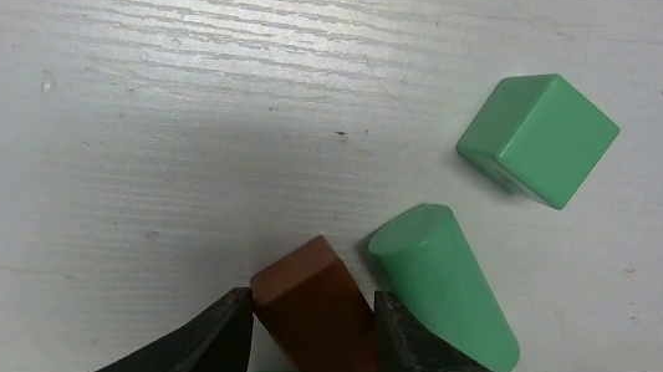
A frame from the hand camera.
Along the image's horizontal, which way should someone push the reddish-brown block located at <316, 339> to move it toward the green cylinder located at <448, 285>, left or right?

right

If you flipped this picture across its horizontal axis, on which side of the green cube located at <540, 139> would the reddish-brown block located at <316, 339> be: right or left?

left

